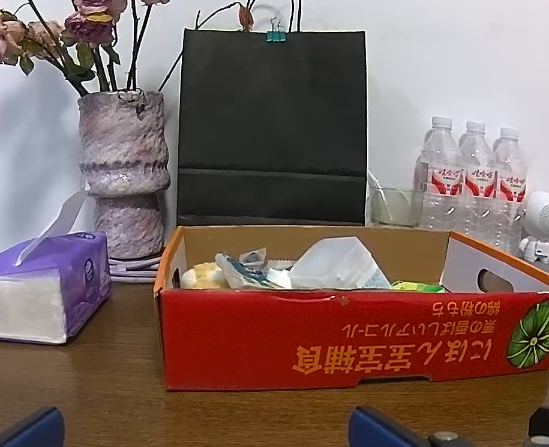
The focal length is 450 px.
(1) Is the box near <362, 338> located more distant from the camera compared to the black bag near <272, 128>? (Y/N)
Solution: N
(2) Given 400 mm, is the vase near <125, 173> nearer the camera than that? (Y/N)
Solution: N
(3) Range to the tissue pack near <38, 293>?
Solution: 324 mm
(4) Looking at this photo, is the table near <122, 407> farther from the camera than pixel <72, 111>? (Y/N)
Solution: N
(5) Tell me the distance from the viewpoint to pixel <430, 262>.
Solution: 533 mm
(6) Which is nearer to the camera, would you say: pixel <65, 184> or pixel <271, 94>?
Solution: pixel <271, 94>
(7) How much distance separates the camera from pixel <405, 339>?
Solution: 291 mm
